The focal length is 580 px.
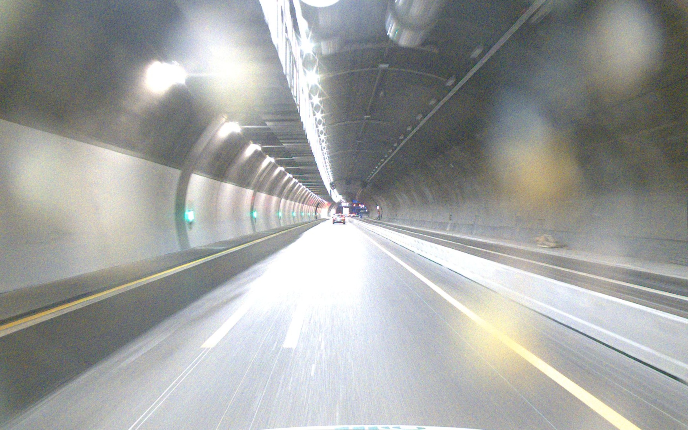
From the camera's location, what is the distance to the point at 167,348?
6434mm

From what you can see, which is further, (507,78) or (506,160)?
(506,160)

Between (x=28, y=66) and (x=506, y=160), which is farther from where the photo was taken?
(x=506, y=160)

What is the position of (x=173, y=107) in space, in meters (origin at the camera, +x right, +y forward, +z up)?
(-5.37, 17.64, 3.03)

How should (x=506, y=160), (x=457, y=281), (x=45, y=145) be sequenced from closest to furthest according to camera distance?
1. (x=45, y=145)
2. (x=457, y=281)
3. (x=506, y=160)

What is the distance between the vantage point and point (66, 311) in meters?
8.82

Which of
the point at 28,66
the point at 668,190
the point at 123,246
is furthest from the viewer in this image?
the point at 668,190

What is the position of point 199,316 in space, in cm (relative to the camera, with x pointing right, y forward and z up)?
(-221, 851, -147)

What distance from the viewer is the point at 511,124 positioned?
1117 inches

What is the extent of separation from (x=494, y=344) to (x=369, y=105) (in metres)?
30.4

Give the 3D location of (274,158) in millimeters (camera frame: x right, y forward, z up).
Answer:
(-5277, 40793, 3590)

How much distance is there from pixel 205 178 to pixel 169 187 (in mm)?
5285

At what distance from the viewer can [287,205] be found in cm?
7183

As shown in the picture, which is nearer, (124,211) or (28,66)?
(28,66)

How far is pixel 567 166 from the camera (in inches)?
1010

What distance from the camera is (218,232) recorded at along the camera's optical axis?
29975mm

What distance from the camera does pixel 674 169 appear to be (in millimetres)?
18078

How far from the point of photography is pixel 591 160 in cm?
2331

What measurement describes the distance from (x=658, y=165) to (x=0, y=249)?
18522 mm

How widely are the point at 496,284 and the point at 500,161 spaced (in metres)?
23.7

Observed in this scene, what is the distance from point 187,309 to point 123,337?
6.32 ft

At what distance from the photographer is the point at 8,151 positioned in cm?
1068

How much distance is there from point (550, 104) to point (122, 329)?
65.1 ft
